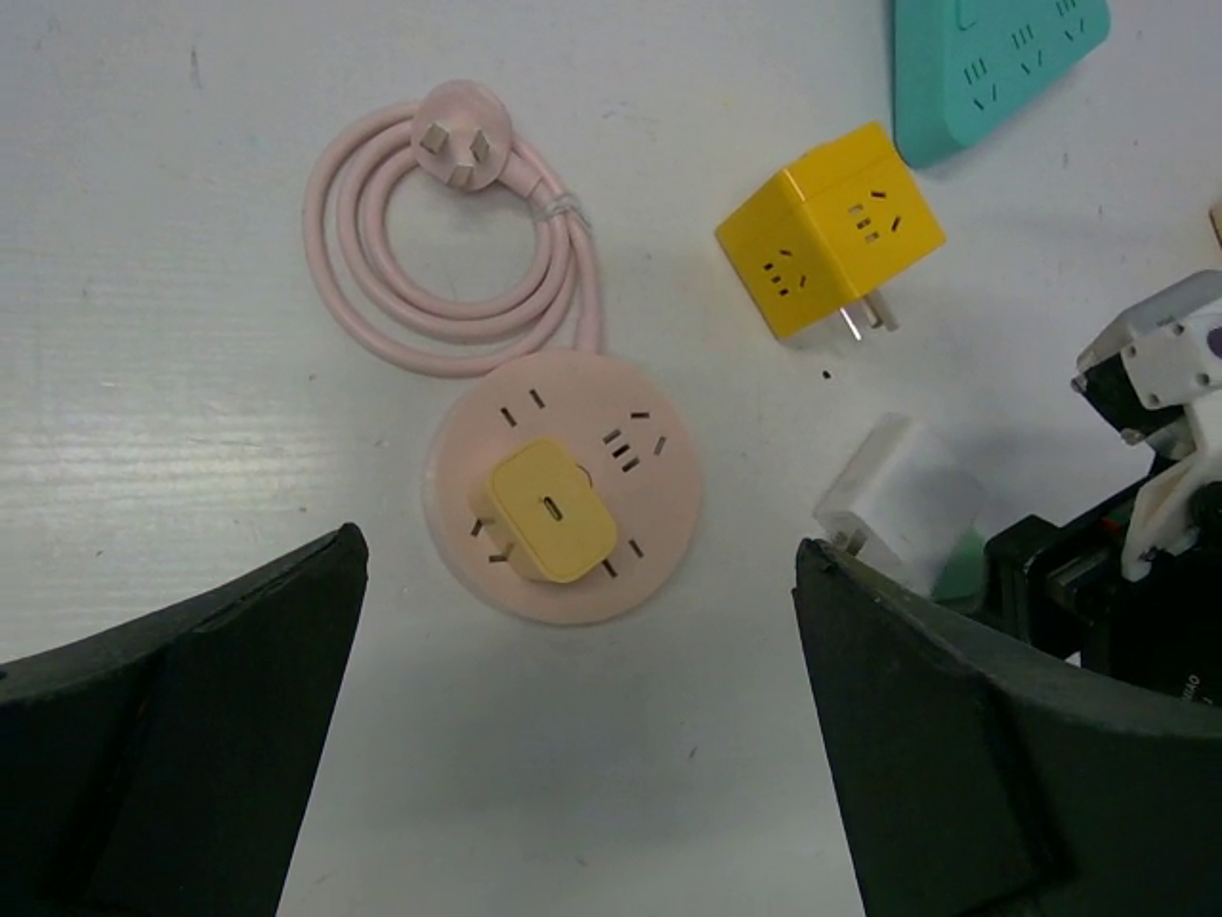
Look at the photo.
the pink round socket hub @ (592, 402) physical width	10.0 centimeters
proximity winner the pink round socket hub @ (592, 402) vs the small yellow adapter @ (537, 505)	the small yellow adapter
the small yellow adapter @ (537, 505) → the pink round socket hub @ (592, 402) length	6.7 centimeters
